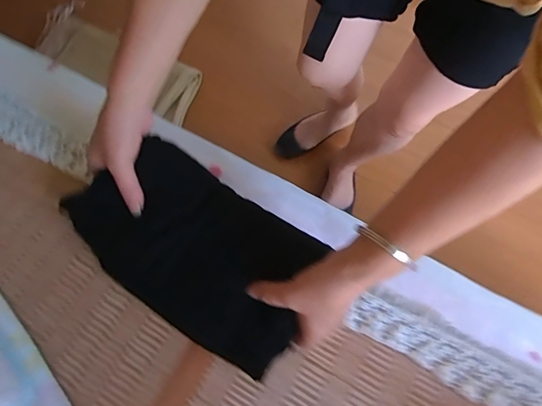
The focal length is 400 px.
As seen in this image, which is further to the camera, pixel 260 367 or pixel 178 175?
pixel 178 175

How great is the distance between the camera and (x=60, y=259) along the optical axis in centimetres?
44.2

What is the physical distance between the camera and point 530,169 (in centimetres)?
27.2

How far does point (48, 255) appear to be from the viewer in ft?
1.463

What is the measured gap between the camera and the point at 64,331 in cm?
41.7

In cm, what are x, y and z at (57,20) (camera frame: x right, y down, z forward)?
(-65.2, -55.7, 122.0)

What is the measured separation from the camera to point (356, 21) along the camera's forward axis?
0.551 meters

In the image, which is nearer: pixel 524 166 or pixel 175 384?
pixel 524 166

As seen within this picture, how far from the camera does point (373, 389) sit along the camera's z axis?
1.346 ft

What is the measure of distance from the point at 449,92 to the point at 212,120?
0.474 meters

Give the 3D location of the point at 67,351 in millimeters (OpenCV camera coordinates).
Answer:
(-209, 152, 411)

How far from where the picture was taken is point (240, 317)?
411 mm

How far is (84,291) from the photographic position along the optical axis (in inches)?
16.98

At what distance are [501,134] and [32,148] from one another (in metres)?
0.512

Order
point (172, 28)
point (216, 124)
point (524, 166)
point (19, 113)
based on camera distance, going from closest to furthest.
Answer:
point (524, 166), point (172, 28), point (19, 113), point (216, 124)

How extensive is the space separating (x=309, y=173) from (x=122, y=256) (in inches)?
26.04

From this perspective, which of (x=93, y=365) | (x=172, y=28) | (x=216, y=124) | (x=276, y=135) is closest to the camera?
(x=172, y=28)

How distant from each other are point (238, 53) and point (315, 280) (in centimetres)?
60.5

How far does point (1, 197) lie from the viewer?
0.480m

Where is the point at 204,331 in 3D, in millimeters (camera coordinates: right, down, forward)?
(-69, 132, 411)

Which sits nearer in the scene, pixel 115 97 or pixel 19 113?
pixel 115 97

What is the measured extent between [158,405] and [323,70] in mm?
504

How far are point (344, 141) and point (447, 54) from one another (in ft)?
1.680
